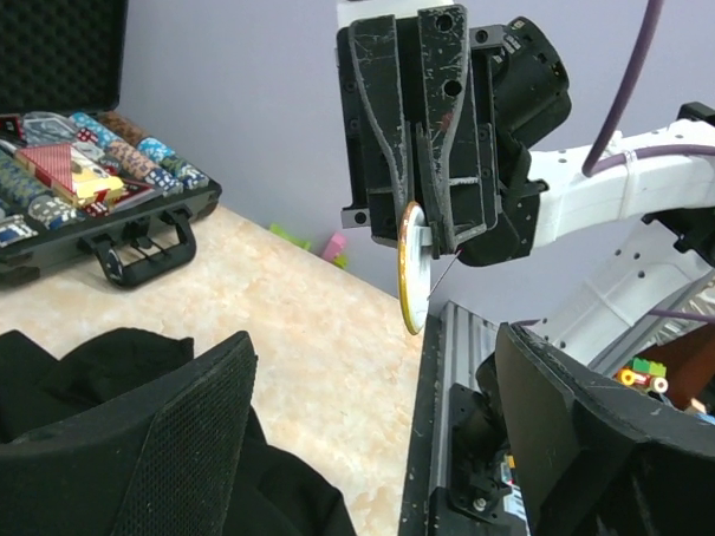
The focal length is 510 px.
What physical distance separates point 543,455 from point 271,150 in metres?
0.744

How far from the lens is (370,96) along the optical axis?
0.713 feet

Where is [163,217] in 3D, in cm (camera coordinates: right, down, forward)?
(-24.0, -6.2, 64.5)

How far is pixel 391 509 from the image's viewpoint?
50.6 cm

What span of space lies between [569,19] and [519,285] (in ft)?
1.346

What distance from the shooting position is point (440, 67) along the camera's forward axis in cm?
21.6

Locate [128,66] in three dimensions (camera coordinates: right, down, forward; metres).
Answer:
(-0.341, -0.301, 0.776)

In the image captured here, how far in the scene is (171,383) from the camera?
103 millimetres

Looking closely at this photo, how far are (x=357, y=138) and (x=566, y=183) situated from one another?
7.55 inches

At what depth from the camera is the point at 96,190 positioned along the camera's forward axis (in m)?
0.576

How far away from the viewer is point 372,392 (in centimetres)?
62.9

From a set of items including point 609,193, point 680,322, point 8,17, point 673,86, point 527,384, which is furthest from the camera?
point 680,322

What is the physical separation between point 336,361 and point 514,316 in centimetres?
38.9

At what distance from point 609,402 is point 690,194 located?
386 mm

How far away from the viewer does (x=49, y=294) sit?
0.527 meters

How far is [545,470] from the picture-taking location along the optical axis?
10.7 cm

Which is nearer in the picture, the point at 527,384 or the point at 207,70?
the point at 527,384

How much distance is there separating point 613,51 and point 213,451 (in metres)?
0.717

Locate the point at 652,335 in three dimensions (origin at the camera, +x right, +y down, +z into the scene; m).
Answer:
(0.475, 0.109, 0.794)

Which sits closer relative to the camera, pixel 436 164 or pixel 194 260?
pixel 436 164

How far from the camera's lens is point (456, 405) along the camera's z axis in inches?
25.99

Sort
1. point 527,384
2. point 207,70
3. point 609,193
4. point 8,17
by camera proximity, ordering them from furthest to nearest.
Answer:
point 207,70 → point 8,17 → point 609,193 → point 527,384

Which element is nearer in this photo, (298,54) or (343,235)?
(298,54)
